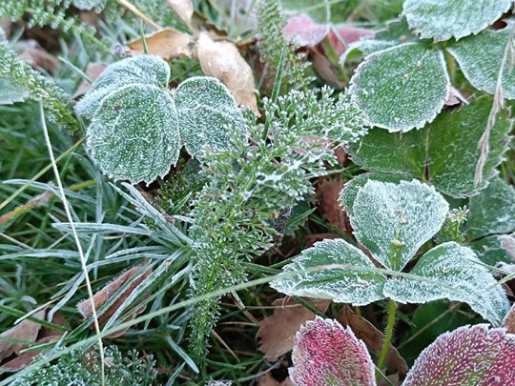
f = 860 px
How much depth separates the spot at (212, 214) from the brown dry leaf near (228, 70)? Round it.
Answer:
7 cm behind.
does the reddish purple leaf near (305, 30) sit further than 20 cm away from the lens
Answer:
yes
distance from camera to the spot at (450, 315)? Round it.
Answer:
It's roughly 33 cm from the lens.
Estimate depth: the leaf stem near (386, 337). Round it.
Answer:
That's 30 cm.
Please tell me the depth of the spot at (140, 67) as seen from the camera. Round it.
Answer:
34 cm, roughly.
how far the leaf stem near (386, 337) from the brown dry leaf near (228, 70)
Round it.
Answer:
Around 13 cm, point to point.
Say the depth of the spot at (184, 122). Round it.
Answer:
The camera is 33 cm from the spot at (184, 122).
